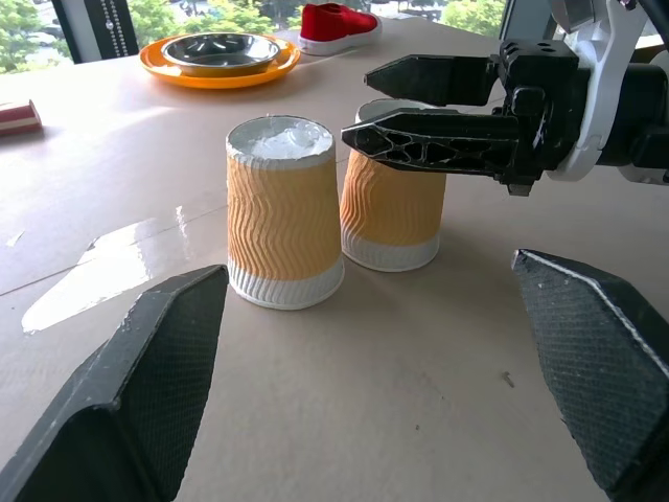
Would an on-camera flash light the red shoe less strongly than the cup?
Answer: yes
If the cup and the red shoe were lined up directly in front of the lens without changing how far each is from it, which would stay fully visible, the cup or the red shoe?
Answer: the cup
